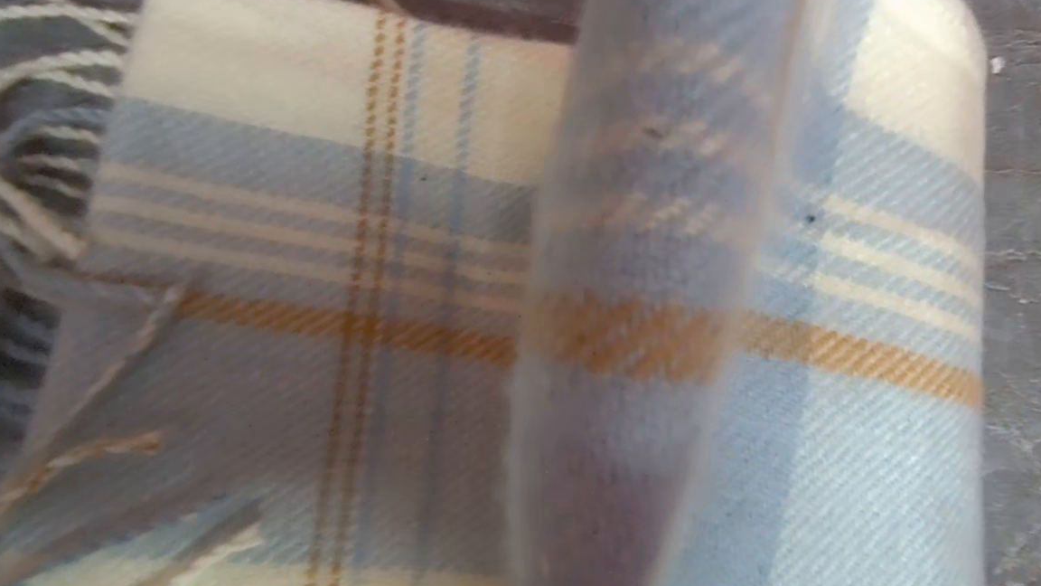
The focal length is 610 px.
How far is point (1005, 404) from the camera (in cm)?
22.8
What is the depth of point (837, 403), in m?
0.123
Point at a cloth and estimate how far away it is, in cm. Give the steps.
Position in the image: (334, 146)
Opposite edges: (87, 234), (981, 234)
Span in pixels = 981 - 87 = 894 px
True span ≈ 22.1 cm
Depth = focal length · true span / span in pixels = 610 · 22.1 / 894 = 15.1 cm
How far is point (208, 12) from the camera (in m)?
0.162
